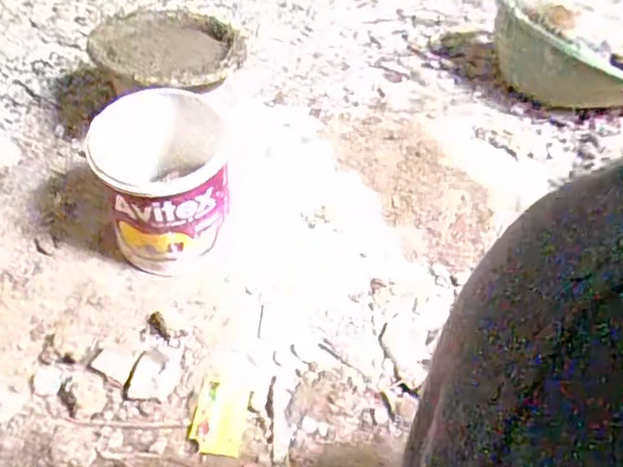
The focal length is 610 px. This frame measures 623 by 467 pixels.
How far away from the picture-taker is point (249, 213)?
0.948 metres

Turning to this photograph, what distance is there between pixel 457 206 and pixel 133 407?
2.094 ft

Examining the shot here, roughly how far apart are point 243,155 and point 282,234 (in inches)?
6.35

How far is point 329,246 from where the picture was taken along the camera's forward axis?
957 mm

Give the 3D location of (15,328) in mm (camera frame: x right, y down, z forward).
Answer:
(-394, 127, 787)

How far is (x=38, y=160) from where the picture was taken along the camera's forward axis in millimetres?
1019

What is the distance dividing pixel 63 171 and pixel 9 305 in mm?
272

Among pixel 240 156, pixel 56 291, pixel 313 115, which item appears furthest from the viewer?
pixel 313 115

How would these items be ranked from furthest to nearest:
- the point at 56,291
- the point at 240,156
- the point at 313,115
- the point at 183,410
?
the point at 313,115 > the point at 240,156 > the point at 56,291 > the point at 183,410

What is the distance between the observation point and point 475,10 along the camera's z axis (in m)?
1.675

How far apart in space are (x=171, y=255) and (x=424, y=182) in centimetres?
49.1

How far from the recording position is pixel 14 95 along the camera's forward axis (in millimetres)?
1127

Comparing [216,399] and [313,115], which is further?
[313,115]

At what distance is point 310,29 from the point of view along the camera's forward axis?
5.059 feet

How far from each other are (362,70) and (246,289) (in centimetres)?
70.5

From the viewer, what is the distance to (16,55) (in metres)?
1.189

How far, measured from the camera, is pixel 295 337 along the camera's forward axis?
0.840 m

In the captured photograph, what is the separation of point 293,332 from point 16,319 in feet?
1.234

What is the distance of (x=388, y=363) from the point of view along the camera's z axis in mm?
839

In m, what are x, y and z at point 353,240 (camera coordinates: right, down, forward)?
(0.066, 0.012, 0.971)

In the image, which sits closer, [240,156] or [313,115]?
[240,156]

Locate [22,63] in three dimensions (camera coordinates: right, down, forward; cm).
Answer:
(-57.8, -34.0, 118.2)

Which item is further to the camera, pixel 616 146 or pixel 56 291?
pixel 616 146
